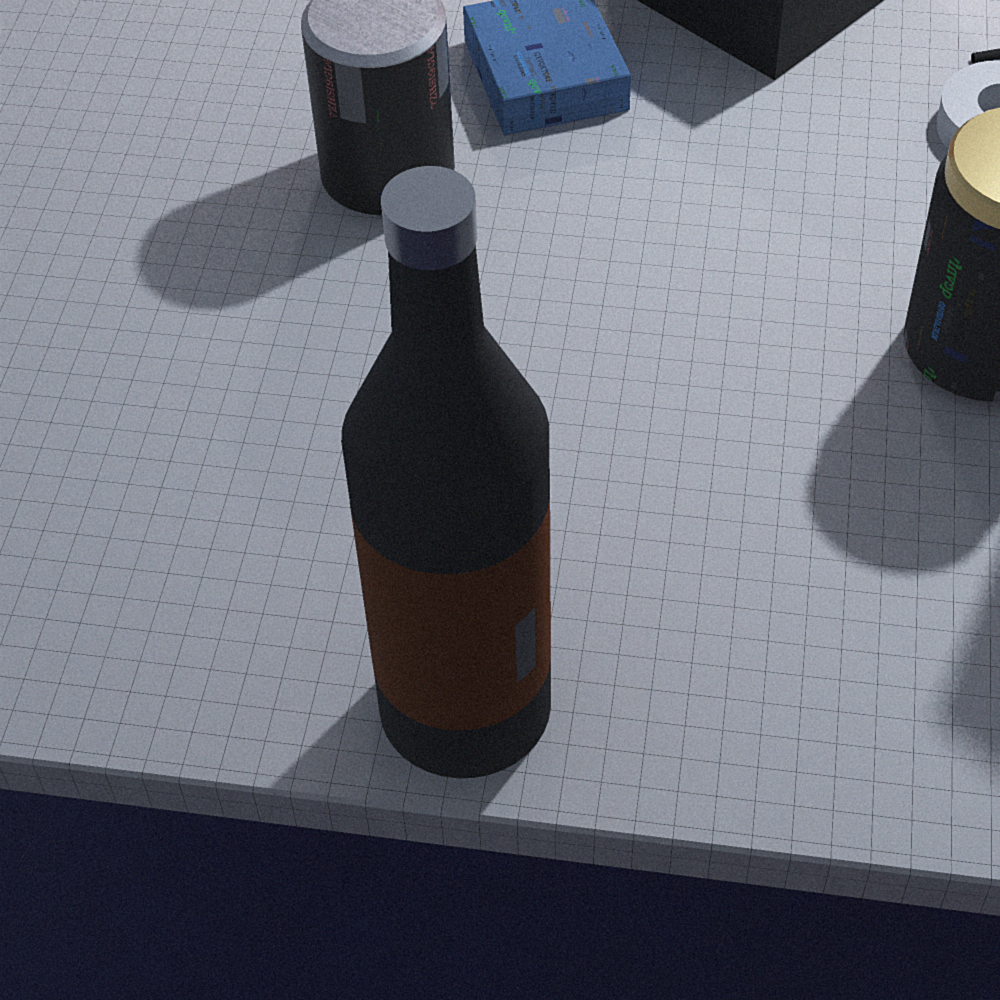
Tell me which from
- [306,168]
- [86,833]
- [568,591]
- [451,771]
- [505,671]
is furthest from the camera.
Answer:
[86,833]

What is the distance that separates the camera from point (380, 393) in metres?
0.658

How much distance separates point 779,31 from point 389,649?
0.488 metres

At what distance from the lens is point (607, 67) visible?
3.478 feet

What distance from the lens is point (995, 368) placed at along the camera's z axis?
35.86 inches

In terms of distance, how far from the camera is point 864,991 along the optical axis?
1659 mm

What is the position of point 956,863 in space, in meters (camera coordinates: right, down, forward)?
(0.189, 0.150, 0.784)

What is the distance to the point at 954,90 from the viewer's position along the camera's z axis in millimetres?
1052

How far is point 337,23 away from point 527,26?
0.163 metres

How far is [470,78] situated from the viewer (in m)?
1.098

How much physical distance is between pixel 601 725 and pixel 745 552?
0.116m

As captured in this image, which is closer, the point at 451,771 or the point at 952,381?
the point at 451,771

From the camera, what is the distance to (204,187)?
1.047 meters

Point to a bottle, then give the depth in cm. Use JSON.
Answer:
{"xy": [450, 502], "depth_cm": 66.6}

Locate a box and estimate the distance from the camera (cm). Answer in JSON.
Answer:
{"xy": [545, 62], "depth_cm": 106.4}

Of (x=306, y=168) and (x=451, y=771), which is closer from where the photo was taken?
(x=451, y=771)

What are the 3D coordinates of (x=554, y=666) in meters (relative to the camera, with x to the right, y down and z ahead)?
(0.024, 0.074, 0.848)

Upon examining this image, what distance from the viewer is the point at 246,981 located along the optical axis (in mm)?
1679

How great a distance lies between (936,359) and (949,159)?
108 mm
